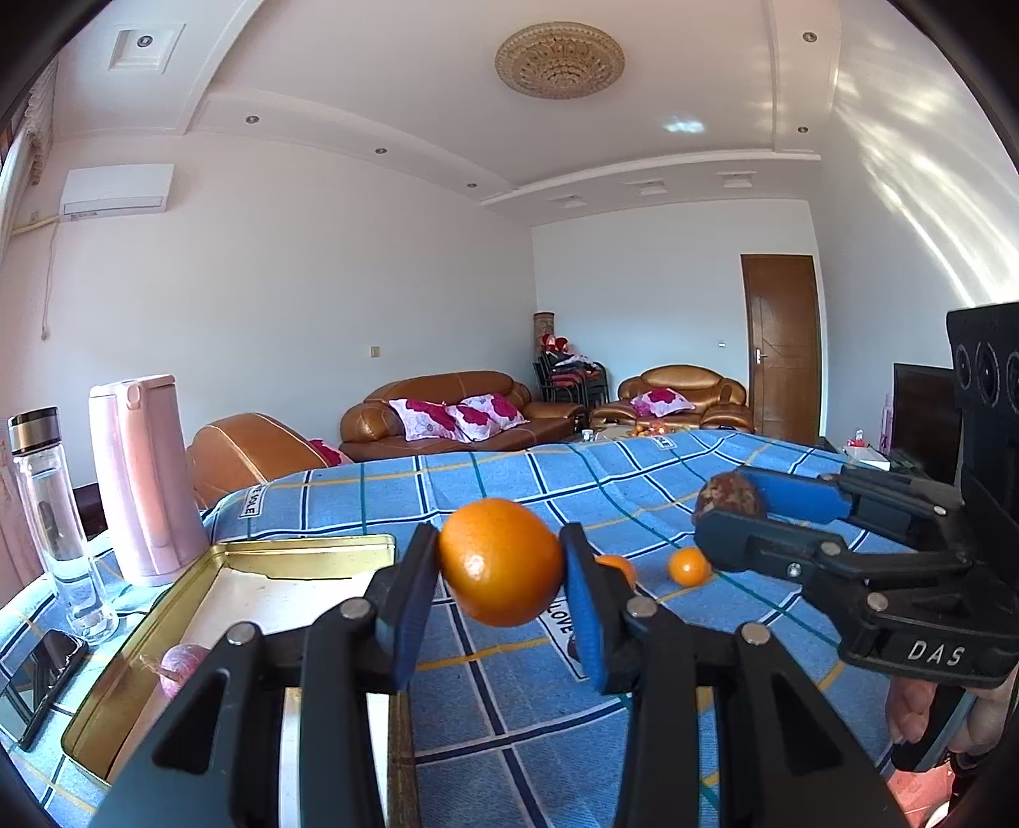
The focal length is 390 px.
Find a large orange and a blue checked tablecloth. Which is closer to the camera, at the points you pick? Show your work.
Large orange: pixel (500, 562), depth ~ 9.7 cm
Blue checked tablecloth: pixel (637, 472), depth ~ 53.5 cm
Compare the depths: 9.7 < 53.5
Answer: large orange
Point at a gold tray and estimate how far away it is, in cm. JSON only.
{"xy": [306, 549], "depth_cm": 32.1}
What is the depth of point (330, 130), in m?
2.021
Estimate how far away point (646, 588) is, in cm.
30.1
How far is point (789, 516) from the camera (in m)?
0.130
